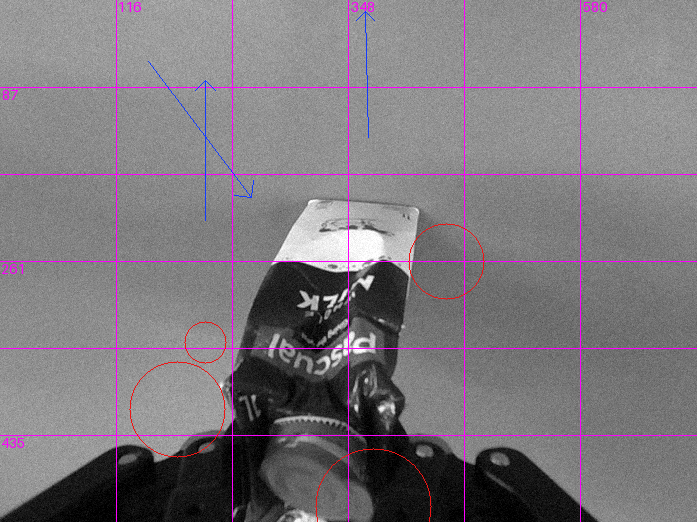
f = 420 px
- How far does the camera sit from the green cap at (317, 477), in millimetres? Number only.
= 111
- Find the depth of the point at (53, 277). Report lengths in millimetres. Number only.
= 338
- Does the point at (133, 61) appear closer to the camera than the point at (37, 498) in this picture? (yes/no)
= No
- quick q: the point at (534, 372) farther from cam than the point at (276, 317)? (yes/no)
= Yes
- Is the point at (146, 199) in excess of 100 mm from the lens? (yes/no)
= Yes
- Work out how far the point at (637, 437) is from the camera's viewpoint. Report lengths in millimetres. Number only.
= 335
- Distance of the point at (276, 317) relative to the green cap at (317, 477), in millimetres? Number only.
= 54
